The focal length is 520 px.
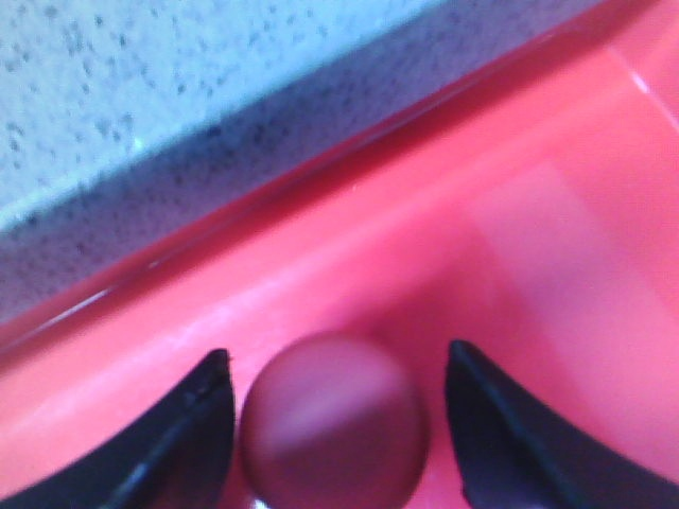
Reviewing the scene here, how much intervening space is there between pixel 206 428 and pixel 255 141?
0.204 ft

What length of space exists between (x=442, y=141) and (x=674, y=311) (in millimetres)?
99

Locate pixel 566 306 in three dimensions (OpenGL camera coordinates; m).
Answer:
(0.079, -0.022, -0.181)

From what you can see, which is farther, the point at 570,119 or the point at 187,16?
the point at 570,119

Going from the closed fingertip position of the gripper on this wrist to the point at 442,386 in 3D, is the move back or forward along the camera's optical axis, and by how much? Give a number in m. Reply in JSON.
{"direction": "forward", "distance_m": 0.060}

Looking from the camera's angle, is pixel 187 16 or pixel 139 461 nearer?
pixel 139 461

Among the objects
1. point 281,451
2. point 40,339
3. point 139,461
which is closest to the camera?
point 139,461

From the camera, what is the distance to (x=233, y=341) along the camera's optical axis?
18.6cm

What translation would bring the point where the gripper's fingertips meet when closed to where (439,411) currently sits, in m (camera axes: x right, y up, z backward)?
(0.032, -0.025, -0.058)

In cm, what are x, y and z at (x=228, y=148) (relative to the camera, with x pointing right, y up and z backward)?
(-2.4, 2.1, -11.6)

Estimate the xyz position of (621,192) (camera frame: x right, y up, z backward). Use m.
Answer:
(0.103, 0.018, -0.191)

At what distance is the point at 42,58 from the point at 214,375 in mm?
74

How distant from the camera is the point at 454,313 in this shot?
0.601 ft

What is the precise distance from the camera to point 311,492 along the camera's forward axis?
99 mm

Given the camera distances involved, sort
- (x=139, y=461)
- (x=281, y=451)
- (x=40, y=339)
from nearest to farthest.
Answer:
(x=139, y=461) < (x=281, y=451) < (x=40, y=339)

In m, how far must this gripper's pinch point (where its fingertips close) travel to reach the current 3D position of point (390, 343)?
0.067

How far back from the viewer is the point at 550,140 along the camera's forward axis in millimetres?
197

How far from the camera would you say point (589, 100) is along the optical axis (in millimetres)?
200

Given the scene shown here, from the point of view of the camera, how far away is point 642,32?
0.192 metres

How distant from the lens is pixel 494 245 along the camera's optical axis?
0.619 feet

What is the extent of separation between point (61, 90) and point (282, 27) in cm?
4.6

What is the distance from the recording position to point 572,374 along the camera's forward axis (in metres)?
0.176

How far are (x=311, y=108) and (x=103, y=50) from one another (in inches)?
1.74

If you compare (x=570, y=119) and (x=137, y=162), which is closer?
(x=137, y=162)

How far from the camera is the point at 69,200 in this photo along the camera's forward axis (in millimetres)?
102

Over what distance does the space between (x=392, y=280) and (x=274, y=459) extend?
3.79 inches

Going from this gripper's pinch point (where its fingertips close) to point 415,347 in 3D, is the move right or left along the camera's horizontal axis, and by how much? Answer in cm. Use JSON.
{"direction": "right", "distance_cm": 2.4}
